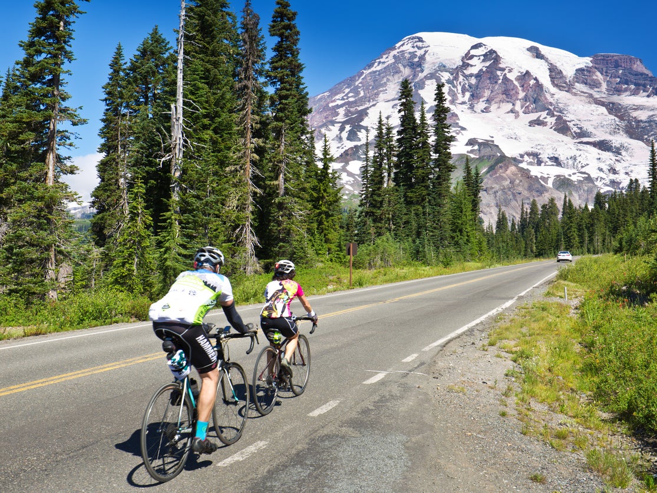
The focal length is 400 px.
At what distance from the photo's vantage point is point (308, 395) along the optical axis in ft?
19.8

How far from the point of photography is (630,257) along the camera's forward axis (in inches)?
1558

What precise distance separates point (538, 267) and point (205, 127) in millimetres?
40629

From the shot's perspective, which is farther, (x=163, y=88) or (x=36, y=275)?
(x=163, y=88)

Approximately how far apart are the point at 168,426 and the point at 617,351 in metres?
8.44

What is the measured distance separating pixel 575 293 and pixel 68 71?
2631cm

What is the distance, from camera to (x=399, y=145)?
59.6 metres

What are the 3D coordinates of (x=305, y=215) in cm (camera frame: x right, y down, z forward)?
(-202, -271, 3460)

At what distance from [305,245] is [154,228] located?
11.4 m

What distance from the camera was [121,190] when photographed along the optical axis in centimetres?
3075

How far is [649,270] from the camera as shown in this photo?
17870 millimetres

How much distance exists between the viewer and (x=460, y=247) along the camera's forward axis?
62.3 meters

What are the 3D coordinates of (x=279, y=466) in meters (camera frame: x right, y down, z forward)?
(-0.48, 2.16, 3.89)

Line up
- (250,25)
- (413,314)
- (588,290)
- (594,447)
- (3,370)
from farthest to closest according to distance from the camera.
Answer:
(250,25), (588,290), (413,314), (3,370), (594,447)

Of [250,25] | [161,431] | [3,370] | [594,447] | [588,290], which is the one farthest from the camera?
[250,25]

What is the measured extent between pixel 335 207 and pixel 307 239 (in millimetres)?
19257

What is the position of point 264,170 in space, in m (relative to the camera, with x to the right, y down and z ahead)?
(-5.31, -6.25, 32.61)

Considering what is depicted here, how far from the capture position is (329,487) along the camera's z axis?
3.55 meters

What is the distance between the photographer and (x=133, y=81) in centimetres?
3454

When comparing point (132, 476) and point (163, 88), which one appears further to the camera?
point (163, 88)

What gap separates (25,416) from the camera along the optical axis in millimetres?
4933

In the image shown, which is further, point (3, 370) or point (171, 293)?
point (3, 370)

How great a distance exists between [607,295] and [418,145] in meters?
45.4
